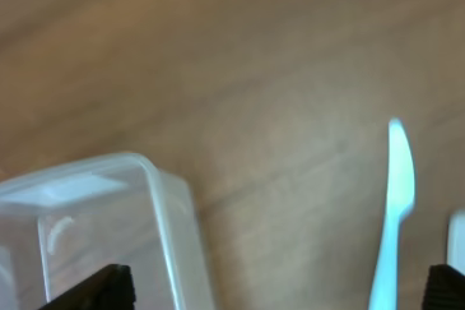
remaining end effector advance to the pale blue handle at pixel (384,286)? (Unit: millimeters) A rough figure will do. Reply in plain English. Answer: Roughly 186 mm ahead of the tips.
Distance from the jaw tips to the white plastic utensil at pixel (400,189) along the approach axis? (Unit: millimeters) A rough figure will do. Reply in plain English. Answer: Around 229 mm forward.
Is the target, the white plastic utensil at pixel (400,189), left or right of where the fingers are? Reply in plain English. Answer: The white plastic utensil at pixel (400,189)? right.
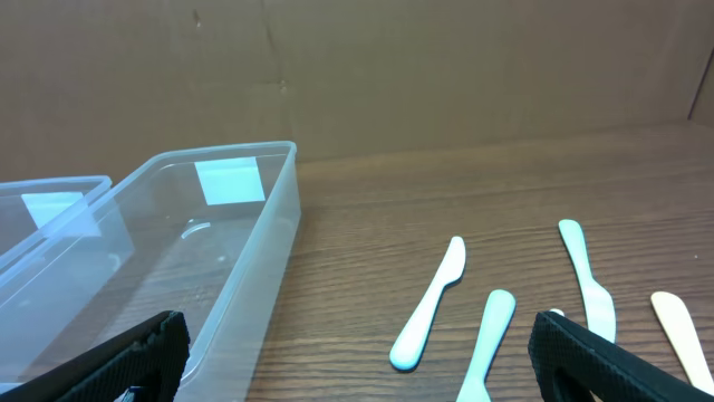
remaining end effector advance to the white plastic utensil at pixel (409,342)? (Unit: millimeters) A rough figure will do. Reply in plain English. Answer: Roughly 144 mm ahead of the tips.
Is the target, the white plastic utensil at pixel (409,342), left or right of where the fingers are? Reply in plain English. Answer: The white plastic utensil at pixel (409,342)? right.
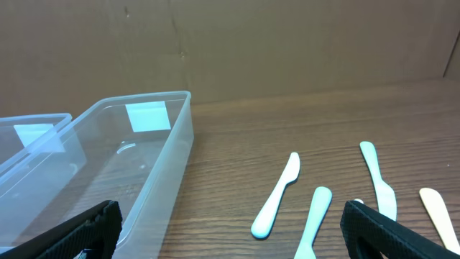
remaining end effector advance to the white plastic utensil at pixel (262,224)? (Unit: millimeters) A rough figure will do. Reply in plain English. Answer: Roughly 139 mm ahead of the tips.
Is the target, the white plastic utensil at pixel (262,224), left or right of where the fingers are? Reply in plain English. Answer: The white plastic utensil at pixel (262,224)? right.
